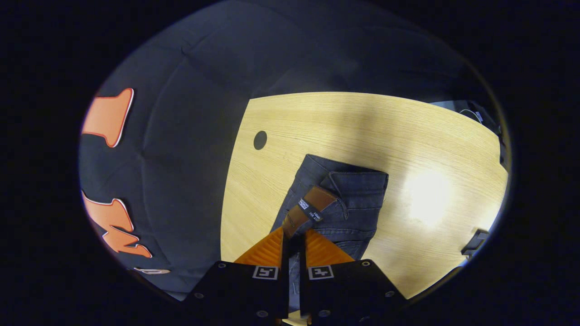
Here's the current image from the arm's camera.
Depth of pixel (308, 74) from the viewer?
approx. 18.8 inches
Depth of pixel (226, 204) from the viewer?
approx. 18.7 inches
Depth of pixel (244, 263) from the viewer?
approx. 2.9 inches
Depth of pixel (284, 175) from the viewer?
approx. 12.3 inches
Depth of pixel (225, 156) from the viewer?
approx. 17.9 inches
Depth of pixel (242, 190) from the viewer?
approx. 16.1 inches
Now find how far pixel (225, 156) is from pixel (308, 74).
approx. 18.8 inches
